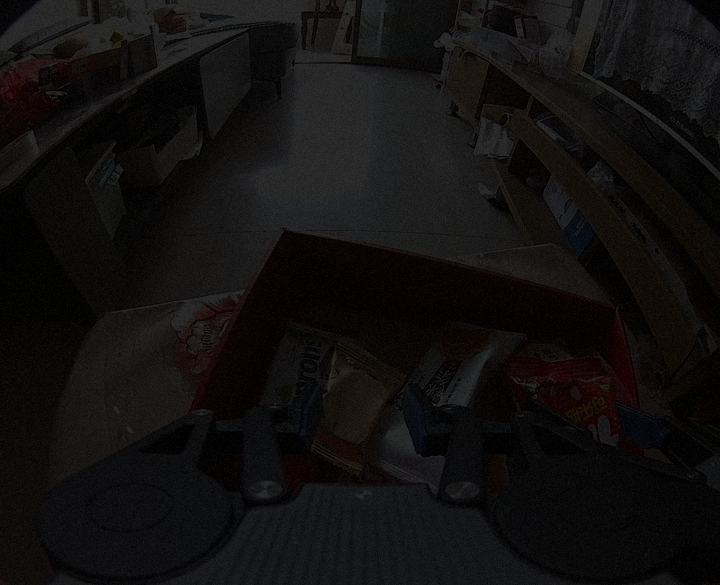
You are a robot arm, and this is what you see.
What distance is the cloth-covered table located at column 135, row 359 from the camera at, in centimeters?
22.8cm
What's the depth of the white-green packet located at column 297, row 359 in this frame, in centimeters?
21.4cm
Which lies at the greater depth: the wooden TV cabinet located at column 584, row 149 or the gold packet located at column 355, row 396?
The wooden TV cabinet
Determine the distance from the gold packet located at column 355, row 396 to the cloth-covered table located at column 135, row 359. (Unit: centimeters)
18.6cm
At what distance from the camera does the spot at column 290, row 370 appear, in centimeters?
20.9cm
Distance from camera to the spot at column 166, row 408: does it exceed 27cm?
No
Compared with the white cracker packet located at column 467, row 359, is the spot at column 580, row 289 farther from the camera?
Yes
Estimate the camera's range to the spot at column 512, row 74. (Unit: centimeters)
62.9cm
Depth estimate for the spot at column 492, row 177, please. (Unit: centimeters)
98.1cm
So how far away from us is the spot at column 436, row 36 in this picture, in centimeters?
181.6cm
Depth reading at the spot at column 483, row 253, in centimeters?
33.1cm
